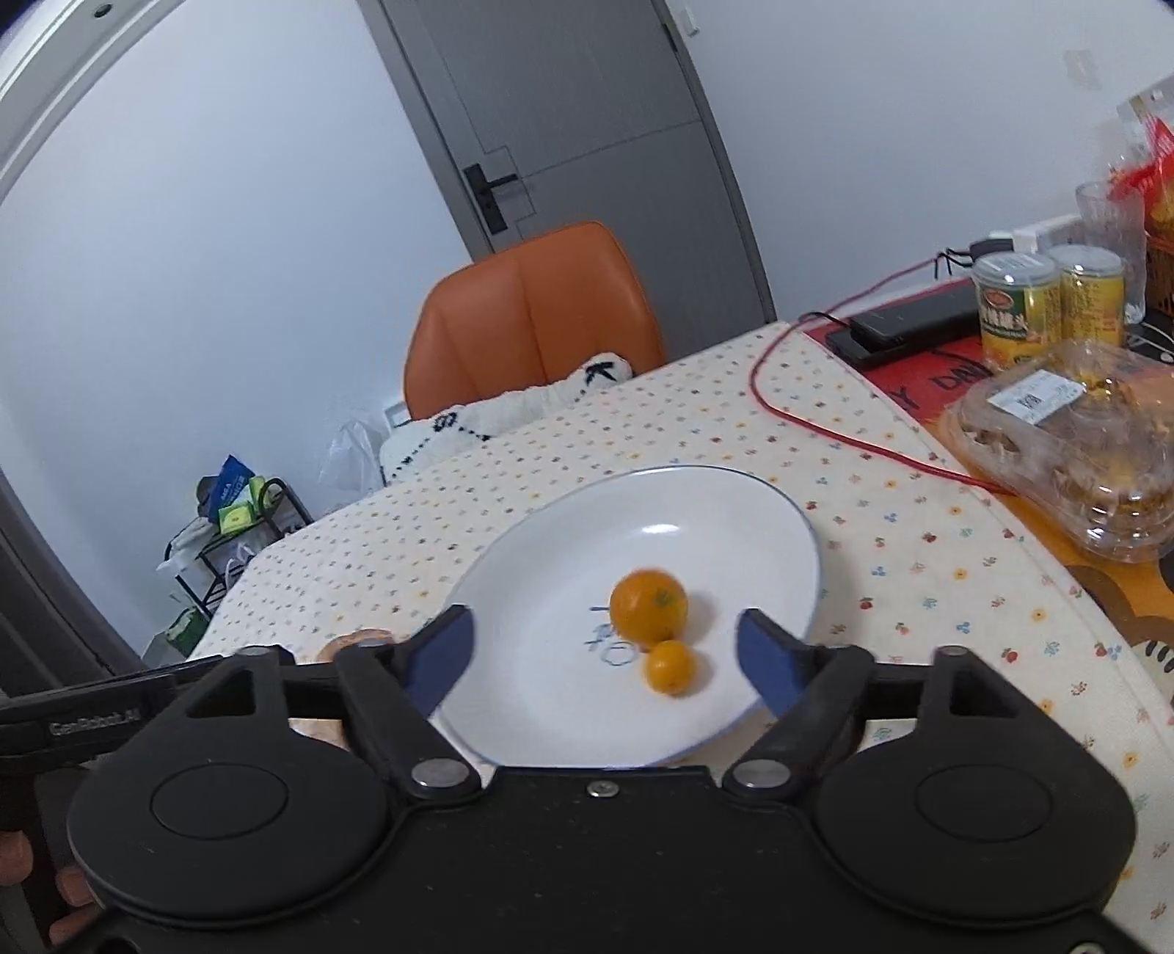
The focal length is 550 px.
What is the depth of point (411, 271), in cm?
156.9
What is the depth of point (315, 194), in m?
1.381
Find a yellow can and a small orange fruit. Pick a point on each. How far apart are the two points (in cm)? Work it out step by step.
Yellow can: at (1017, 286), depth ≈ 28.9 cm
Small orange fruit: at (650, 604), depth ≈ 25.4 cm
Gap across the image ≈ 33.8 cm
Depth gap = 28.9 − 25.4 = 3.5 cm
Total distance = √(gap across the image² + depth gap²) = √(33.8² + 3.5²) = 34.0 cm
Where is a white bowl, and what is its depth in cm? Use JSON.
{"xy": [552, 690], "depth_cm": 26.9}
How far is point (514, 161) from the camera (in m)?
1.448
